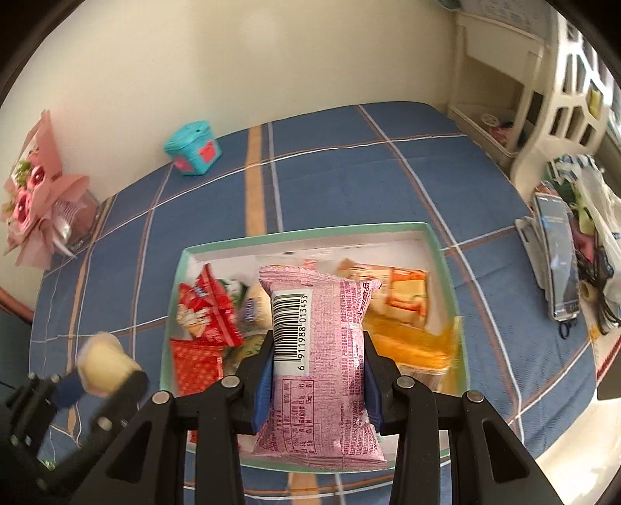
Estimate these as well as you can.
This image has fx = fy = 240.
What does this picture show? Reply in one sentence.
A black gripper holds a pink packet above a tray of packaged snacks on a table with a blue plaid cloth, with a bouquet and a small turquoise container nearby.

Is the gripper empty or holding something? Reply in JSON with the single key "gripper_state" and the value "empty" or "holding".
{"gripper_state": "holding"}

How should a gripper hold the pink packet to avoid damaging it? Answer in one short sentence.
Hold it gently by its sides so the wrapper doesn't burst and the contents aren't crushed.

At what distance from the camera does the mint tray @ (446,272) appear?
0.206 meters

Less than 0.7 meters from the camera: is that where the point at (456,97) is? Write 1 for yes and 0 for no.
1

